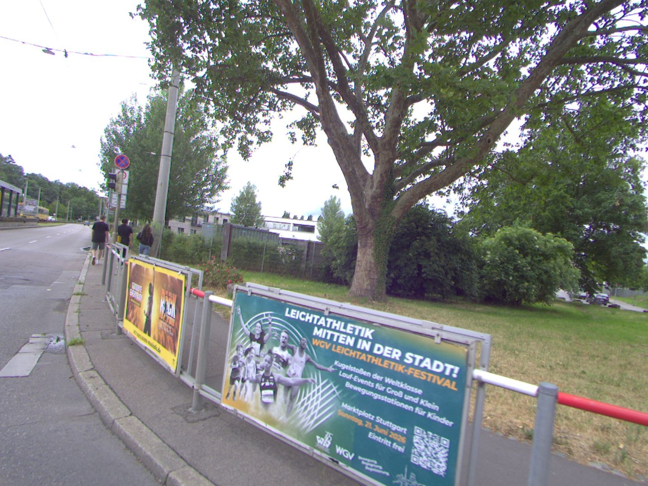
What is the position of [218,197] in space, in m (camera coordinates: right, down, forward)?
(-8.51, -3.50, 32.65)

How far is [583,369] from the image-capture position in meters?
6.36

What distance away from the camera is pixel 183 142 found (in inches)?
1244

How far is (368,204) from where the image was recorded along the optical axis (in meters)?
11.1

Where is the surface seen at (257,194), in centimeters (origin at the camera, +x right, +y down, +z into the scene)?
(-1046, -741, 6355)

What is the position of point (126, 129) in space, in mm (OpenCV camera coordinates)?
(-13798, -7640, 28516)

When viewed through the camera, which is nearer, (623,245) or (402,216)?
(402,216)

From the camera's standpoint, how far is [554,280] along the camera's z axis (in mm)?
18004

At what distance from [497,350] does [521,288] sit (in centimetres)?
1248

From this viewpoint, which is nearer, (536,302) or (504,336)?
(504,336)

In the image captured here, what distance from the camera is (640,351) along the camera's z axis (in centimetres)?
936

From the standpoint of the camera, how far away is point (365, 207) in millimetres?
11164

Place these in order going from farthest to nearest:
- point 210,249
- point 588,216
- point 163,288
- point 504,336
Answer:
point 588,216
point 210,249
point 504,336
point 163,288

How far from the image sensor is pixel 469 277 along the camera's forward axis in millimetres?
16676

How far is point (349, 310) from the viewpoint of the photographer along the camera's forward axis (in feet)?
30.4

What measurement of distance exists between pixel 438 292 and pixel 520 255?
541 cm

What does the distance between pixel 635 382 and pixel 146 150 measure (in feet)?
92.9

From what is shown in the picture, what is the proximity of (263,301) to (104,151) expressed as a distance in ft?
82.7

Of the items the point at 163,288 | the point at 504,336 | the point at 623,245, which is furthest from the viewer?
the point at 623,245

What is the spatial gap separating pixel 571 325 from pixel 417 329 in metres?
9.25

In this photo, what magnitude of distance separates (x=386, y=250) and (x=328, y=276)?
33.3 ft

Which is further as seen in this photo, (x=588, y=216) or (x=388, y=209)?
(x=588, y=216)

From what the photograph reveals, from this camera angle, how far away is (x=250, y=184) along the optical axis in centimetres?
6277
